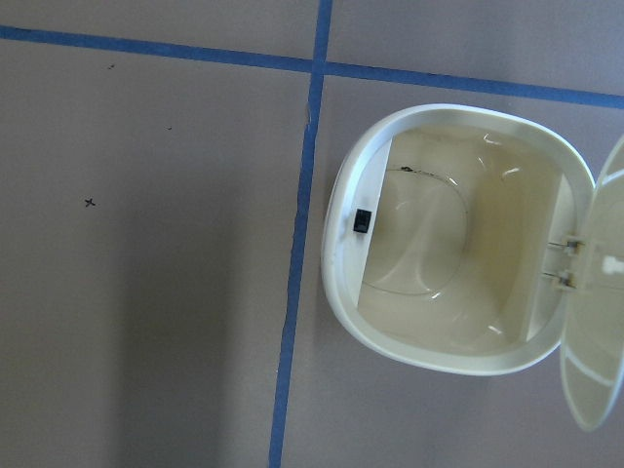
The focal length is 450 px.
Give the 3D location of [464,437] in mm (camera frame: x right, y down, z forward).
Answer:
(123, 167, 368)

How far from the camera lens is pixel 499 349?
242mm

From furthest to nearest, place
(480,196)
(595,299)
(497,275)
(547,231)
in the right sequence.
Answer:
(480,196), (497,275), (547,231), (595,299)

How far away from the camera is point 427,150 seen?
1.143 feet

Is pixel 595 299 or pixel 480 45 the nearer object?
pixel 595 299

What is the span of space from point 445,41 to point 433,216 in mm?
138

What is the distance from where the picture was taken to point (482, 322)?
309mm

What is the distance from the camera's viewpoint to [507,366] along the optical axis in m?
0.227

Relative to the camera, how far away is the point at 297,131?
354 millimetres

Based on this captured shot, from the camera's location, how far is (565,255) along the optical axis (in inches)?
9.05

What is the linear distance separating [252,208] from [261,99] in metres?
0.085

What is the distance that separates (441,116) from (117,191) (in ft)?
0.834

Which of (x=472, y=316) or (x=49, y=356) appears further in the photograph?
(x=49, y=356)

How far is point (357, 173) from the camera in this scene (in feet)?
0.732

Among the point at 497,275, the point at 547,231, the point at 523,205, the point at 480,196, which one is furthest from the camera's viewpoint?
the point at 480,196

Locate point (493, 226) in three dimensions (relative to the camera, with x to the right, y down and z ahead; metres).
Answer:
(0.135, -0.004, 0.338)

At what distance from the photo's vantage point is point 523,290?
26.2cm

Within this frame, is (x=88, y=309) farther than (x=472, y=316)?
Yes

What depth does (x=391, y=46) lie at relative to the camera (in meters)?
0.352

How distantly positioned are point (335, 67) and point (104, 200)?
20.8 cm

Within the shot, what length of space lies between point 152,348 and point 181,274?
64 mm

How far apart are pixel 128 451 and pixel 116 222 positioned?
0.185 metres

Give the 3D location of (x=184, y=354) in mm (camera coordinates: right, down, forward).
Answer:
(-103, 97, 360)
